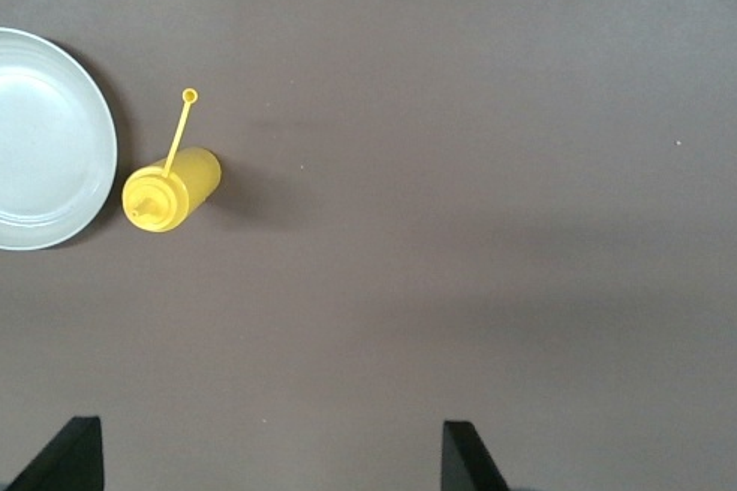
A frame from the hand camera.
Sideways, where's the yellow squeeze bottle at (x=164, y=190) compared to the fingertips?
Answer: From here, 9.0 centimeters to the left.
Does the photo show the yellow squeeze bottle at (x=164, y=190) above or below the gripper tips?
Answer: The yellow squeeze bottle at (x=164, y=190) appears above the gripper tips in the photo.
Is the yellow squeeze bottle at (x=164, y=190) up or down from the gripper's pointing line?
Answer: The gripper should go up.
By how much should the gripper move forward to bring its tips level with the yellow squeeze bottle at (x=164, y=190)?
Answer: Around 23.9 centimeters to go.
